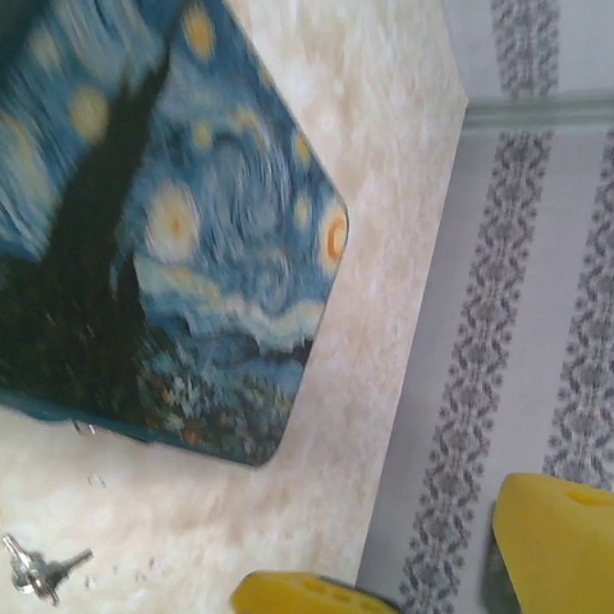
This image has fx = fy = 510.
- Counting pixel columns from the left edge, does the box seen at [123, 244] come before the middle column?
- yes
- To centre the key seen at [40, 569] in view, should the wrist camera pan left or right?
- left
